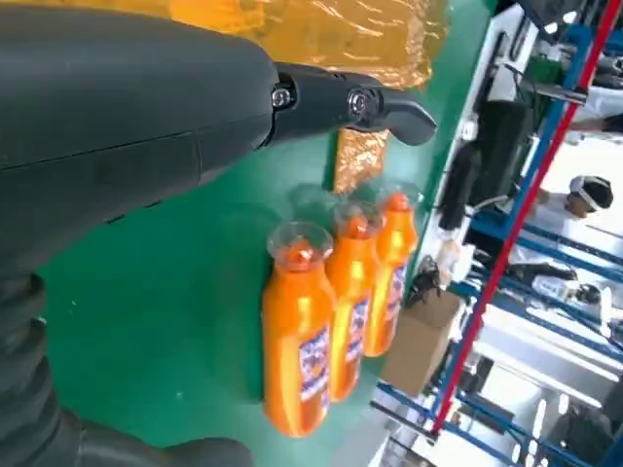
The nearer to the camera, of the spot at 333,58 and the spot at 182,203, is the spot at 182,203.
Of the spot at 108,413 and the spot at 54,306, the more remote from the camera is the spot at 108,413.
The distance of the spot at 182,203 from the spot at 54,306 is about 9.6 centimeters.
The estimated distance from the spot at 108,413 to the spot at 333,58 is 32.9 centimeters.
